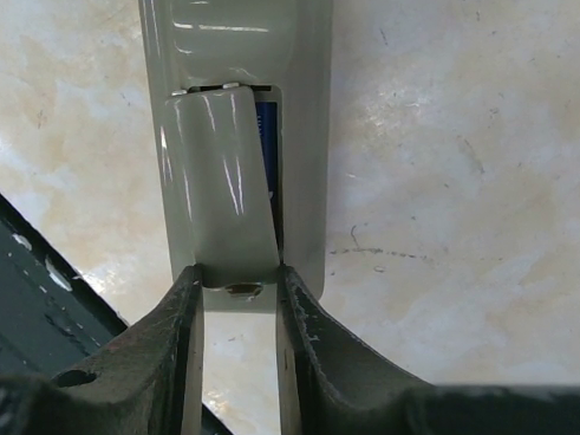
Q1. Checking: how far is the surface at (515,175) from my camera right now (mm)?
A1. 162

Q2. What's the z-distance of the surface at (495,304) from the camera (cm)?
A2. 18.5

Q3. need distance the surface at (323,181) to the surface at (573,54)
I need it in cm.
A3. 7.8

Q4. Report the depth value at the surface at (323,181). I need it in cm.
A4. 14.3

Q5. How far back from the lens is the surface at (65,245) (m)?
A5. 0.177

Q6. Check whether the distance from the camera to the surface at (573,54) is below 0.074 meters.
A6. no

